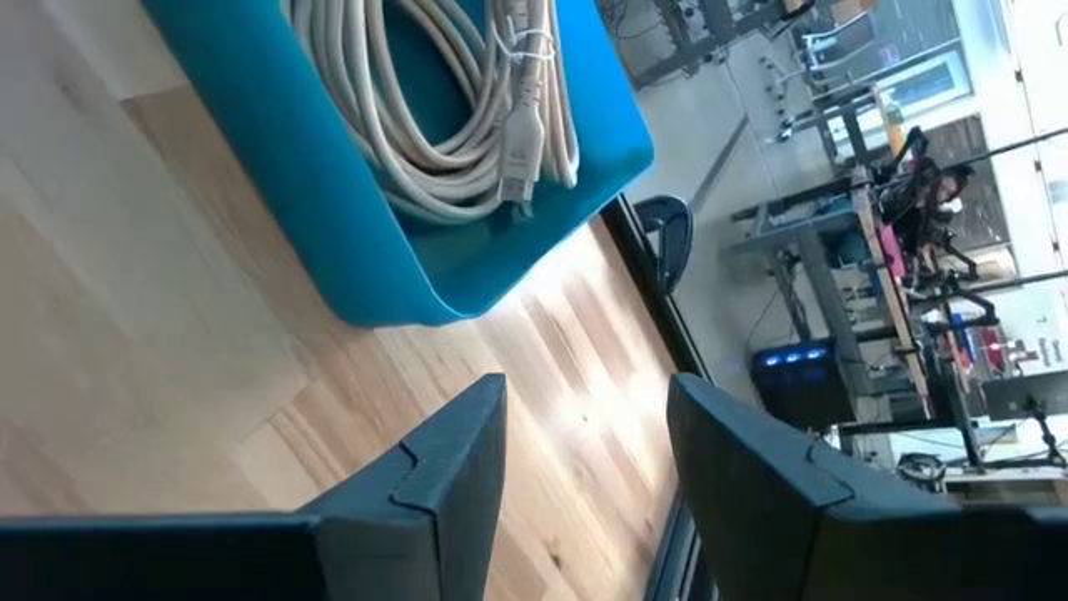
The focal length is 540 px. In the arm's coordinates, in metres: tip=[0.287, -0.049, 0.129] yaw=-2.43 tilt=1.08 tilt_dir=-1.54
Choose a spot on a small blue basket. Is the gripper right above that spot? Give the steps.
Small blue basket: pixel (403, 272)
Where the gripper would land: (269, 448)
Error right in the picture ≈ 0.009 m
Error up in the picture ≈ 0.055 m
Picture right, in the arm's axes = (cos(yaw), sin(yaw)) = (cos(-2.43), sin(-2.43)) = (-0.757, -0.653)
Picture up, in the arm's axes = (-sin(yaw), cos(yaw)) = (0.653, -0.757)
Move = error right × picture right + error up × picture up = 0.009 × (-0.757, -0.653) + 0.055 × (0.653, -0.757) = (0.029, -0.048) m
New position = tip + move = (0.287, -0.049) + (0.029, -0.048) = (0.316, -0.097) m
Distance to move = √(0.029² + (-0.048)²) = 0.056 m
Lined up (within 0.02 m)? 0.056 ≥ 0.02, so no
